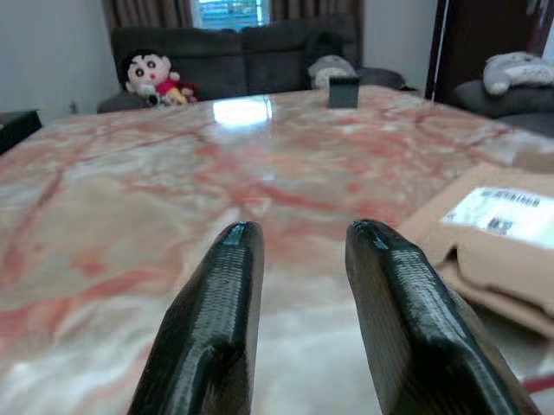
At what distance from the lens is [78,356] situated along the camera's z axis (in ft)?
0.738

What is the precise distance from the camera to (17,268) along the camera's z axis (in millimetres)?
315

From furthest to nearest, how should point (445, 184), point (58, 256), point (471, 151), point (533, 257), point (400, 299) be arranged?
point (471, 151) → point (445, 184) → point (58, 256) → point (533, 257) → point (400, 299)

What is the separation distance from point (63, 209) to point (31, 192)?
95 mm

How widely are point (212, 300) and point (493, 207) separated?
0.352 meters

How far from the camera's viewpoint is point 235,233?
84 millimetres

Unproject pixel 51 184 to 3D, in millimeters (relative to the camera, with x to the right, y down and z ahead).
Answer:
(-318, -27, 487)

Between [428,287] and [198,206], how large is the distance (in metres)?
0.357

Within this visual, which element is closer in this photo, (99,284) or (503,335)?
(503,335)

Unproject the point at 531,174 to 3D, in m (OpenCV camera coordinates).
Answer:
(0.287, -0.034, 0.400)

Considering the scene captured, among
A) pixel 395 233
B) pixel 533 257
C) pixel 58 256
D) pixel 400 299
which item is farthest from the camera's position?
pixel 58 256

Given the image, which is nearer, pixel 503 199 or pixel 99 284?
pixel 99 284

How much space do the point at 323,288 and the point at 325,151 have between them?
11.82 inches

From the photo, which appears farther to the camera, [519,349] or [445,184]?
[445,184]

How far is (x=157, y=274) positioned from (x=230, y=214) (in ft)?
0.352

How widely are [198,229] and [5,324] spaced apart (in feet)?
0.543

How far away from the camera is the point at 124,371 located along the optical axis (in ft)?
0.699

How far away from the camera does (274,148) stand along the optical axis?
1.818 ft

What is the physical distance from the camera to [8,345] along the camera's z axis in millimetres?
236

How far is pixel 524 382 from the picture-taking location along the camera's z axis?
192mm

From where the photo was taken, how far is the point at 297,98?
87.6 centimetres

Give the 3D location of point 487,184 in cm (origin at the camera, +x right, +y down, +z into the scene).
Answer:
(22.7, -2.1, 38.3)

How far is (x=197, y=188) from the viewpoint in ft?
1.441
